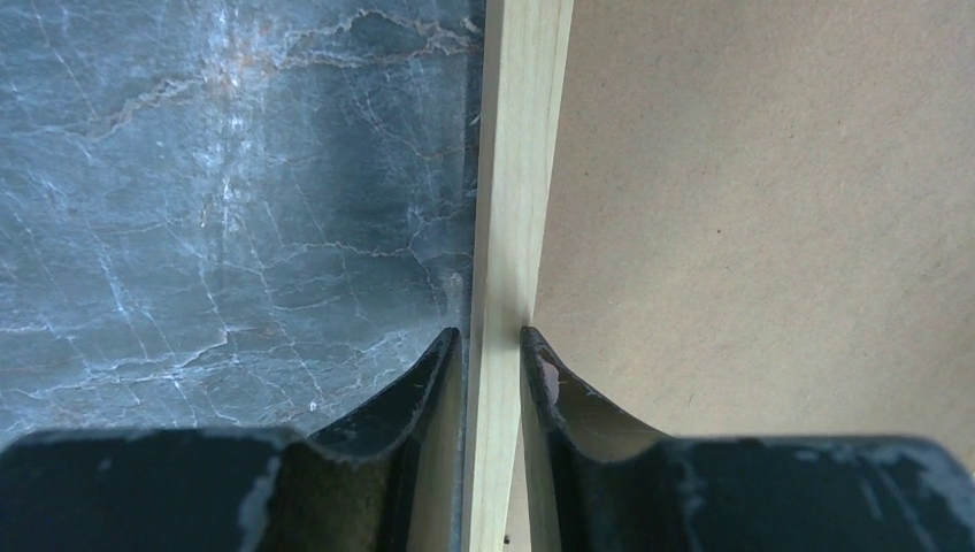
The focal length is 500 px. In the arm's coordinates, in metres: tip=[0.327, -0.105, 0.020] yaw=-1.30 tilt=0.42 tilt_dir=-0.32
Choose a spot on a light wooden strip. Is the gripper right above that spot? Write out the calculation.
Light wooden strip: pixel (526, 28)
Where the gripper would land: (486, 333)
Offset right in the image ≈ 0.009 m
Offset up in the image ≈ 0.085 m
Image right, in the arm's axes = (cos(yaw), sin(yaw)) = (cos(-1.30), sin(-1.30)) = (0.267, -0.964)
Image up, in the arm's axes = (-sin(yaw), cos(yaw)) = (0.964, 0.267)
Move = offset right × image right + offset up × image up = 0.009 × (0.267, -0.964) + 0.085 × (0.964, 0.267) = (0.084, 0.014) m
New position = tip + move = (0.327, -0.105) + (0.084, 0.014) = (0.411, -0.091) m
Length of the move = √(0.084² + 0.014²) = 0.085 m
Lined up (within 0.02 m)? 0.085 ≥ 0.02, so no
